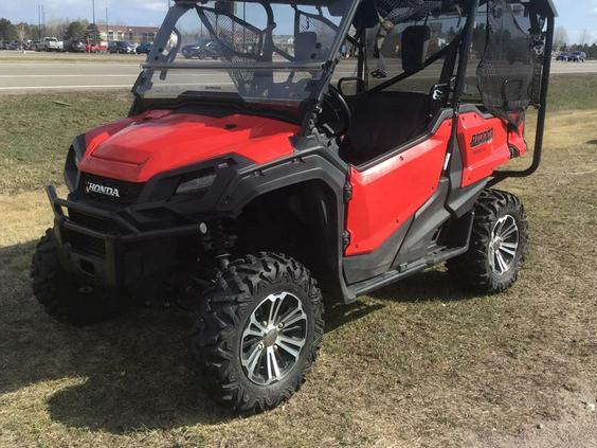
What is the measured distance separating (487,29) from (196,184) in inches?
100

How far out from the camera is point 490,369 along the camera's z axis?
3813mm

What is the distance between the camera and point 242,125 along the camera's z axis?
3440 mm

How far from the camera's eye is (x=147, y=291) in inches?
130

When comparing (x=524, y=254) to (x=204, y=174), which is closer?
(x=204, y=174)

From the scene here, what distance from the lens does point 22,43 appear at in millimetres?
73555

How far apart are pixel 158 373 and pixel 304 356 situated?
876 mm

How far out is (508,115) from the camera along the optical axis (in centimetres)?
490

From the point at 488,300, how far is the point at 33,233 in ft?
13.7

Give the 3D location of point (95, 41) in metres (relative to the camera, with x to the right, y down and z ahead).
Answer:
(-20.02, -17.98, 63.60)

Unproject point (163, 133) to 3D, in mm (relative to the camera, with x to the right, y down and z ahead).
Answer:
(-706, -470, 3370)

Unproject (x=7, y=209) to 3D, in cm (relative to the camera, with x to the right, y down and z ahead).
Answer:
(-318, -16, 704)

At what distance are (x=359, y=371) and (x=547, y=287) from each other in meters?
2.15

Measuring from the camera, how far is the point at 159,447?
2.98 metres

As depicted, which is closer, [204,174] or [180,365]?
[204,174]

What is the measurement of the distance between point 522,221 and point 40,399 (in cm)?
368

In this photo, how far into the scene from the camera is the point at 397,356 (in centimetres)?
393

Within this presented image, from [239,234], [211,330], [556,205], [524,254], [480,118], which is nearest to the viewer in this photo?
[211,330]

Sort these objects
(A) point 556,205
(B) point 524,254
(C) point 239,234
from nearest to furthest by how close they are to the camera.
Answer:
(C) point 239,234 → (B) point 524,254 → (A) point 556,205

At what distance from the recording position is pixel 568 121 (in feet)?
59.3

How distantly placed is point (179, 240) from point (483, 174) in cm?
238

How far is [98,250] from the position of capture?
3207 millimetres

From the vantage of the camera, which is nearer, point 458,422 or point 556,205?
point 458,422
